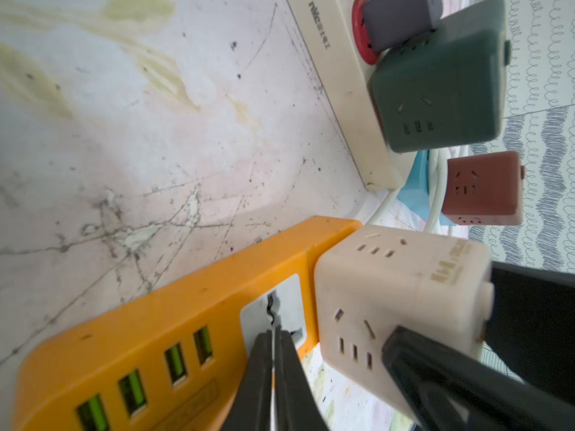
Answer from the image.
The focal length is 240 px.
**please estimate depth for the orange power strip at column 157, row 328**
about 7.5 cm

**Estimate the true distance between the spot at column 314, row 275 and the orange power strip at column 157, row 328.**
about 6.8 cm

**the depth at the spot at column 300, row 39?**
about 15.5 cm

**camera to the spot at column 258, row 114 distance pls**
about 13.2 cm

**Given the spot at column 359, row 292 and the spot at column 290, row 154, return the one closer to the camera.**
the spot at column 359, row 292

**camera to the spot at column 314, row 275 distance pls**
about 11.6 cm

